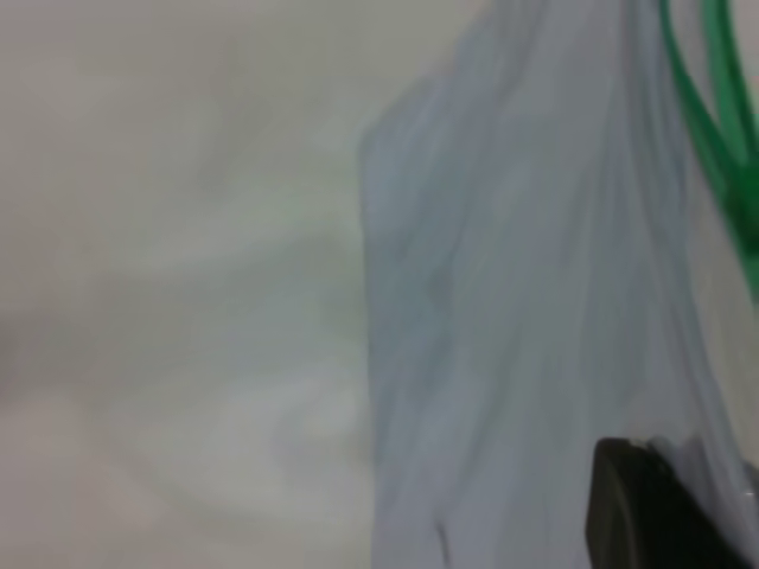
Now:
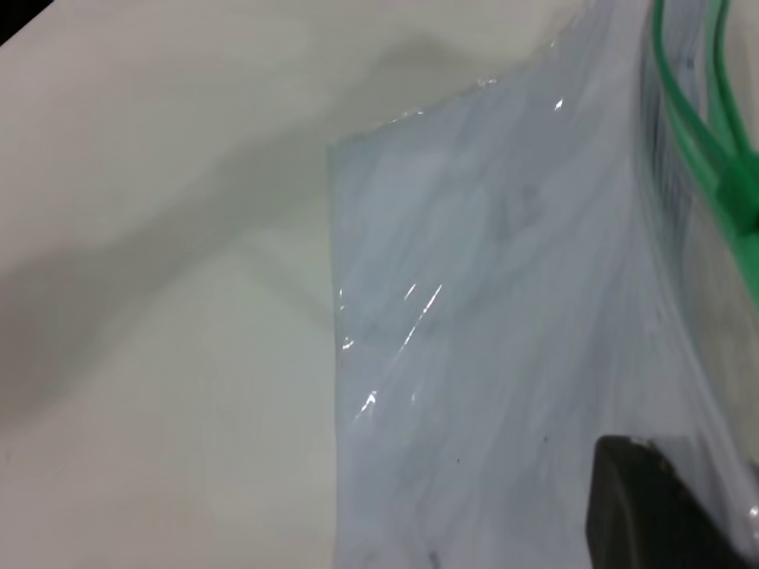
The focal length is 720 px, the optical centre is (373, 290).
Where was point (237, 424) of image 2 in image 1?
[145, 394]
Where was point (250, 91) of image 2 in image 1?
[191, 84]
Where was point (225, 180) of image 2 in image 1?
[158, 165]
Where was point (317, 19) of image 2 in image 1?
[262, 26]
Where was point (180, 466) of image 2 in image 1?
[86, 427]
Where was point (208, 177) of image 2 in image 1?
[140, 159]
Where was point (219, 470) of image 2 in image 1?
[123, 434]
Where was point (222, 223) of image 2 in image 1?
[150, 205]
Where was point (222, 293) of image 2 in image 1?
[143, 271]
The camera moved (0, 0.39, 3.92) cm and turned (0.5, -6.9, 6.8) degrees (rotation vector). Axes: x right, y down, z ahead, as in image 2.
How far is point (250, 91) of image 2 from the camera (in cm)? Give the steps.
In image 1: (191, 84)
Lens distortion: small
With the camera's turn undone = (191, 84) rotated by (-0.5, 6.9, -6.8) degrees = (259, 113)
Disparity in y = 113 − 91 = 22 px
Pixels from centre = 113 − 290 = -177 px
Depth = (focal length × move down − pixels from centre × move ahead) / disparity = (720 × 0.39 − (-177) × 3.92) / 22 = (280.8 − (-693.84)) / 22 = 974.64 / 22 = 44.3 cm
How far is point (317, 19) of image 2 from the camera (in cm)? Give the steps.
In image 1: (262, 26)
Lens distortion: small
With the camera's turn undone = (262, 26) rotated by (-0.5, 6.9, -6.8) degrees = (320, 46)
Disparity in y = 46 − 19 = 27 px
Pixels from centre = 46 − 290 = -244 px
Depth = (focal length × move down − pixels from centre × move ahead) / disparity = (720 × 0.39 − (-244) × 3.92) / 27 = (280.8 − (-956.48)) / 27 = 1237.28 / 27 = 45.8 cm
